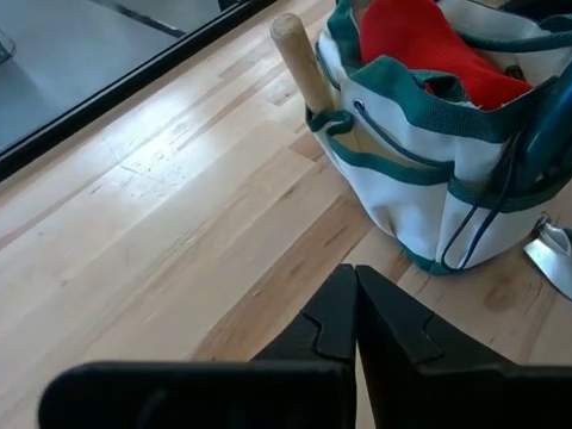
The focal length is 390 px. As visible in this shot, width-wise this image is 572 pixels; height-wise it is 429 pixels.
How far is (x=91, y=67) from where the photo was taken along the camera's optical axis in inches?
97.79

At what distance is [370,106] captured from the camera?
214mm

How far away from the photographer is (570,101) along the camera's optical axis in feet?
0.485

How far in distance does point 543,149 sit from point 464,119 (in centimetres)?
3.8

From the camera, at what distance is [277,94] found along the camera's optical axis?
0.457 m

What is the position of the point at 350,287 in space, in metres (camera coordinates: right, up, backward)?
(0.015, -0.017, -0.086)

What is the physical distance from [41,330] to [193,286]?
125 mm

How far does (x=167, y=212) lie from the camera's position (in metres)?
0.373

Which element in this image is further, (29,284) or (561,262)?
(29,284)

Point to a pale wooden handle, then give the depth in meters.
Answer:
[298,60], 0.203 meters

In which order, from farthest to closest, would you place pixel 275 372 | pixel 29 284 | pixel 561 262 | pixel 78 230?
pixel 78 230 → pixel 29 284 → pixel 561 262 → pixel 275 372

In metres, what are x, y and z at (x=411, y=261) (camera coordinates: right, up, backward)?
(0.099, -0.037, -0.297)

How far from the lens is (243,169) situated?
1.282 feet

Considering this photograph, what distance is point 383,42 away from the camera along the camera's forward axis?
224 mm

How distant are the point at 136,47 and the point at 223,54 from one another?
7.813 feet

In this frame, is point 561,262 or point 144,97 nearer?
point 561,262

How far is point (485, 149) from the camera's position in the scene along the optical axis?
17.8cm

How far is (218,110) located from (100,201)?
163 mm
